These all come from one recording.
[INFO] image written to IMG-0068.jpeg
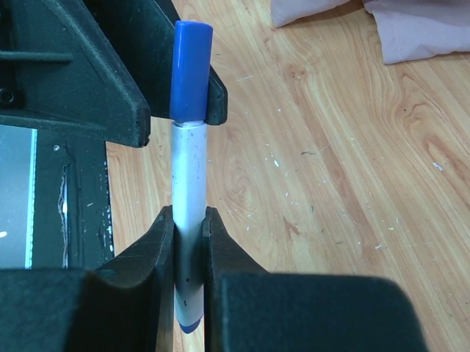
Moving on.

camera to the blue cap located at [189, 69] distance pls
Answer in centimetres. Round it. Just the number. 10
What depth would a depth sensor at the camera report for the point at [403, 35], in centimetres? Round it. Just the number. 36
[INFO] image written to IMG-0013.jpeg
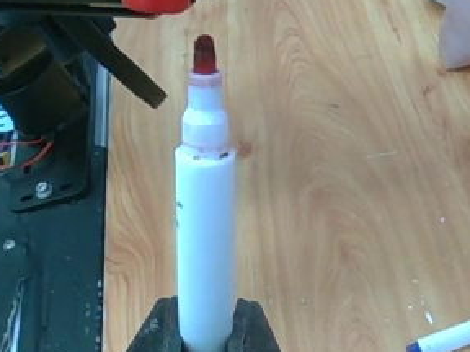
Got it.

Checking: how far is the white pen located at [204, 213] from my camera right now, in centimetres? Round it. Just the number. 10
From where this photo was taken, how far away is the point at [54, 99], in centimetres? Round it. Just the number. 58
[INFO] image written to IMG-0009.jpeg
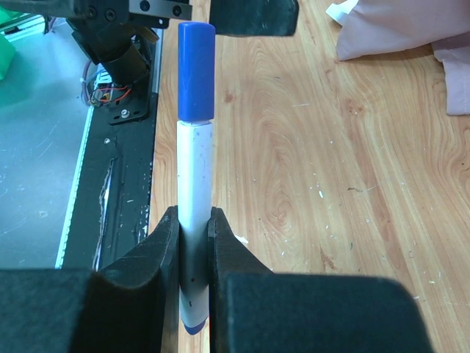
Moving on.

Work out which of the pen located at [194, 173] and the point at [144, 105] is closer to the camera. pen located at [194, 173]
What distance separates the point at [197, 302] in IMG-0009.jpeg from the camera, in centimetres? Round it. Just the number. 12
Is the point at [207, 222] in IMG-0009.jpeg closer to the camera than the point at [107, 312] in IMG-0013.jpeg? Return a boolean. True
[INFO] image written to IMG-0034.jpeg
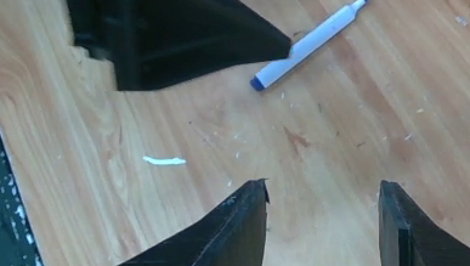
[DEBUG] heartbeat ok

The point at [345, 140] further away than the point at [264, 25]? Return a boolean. True
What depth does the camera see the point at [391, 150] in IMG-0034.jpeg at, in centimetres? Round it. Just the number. 35
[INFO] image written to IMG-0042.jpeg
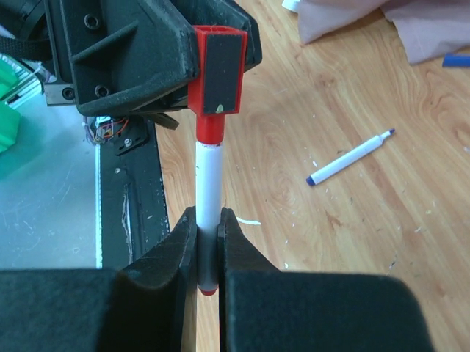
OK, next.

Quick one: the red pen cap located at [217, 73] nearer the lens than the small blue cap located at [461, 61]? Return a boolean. True
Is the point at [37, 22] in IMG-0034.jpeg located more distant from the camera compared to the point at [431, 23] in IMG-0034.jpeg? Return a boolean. True
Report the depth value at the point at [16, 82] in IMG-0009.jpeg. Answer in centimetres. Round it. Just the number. 62
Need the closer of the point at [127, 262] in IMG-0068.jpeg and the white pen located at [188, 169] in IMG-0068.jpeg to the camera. point at [127, 262] in IMG-0068.jpeg
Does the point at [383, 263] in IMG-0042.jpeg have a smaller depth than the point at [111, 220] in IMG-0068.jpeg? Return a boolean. True
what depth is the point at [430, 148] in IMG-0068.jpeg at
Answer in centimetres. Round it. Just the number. 32
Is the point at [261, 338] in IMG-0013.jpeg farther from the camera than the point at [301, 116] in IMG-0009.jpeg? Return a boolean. False
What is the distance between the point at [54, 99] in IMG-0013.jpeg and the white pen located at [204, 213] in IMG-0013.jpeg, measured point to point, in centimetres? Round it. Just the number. 50
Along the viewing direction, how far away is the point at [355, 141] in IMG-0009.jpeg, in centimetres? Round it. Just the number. 38
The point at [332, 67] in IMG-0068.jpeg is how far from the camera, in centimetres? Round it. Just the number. 39
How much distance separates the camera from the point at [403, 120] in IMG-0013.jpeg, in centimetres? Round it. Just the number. 51
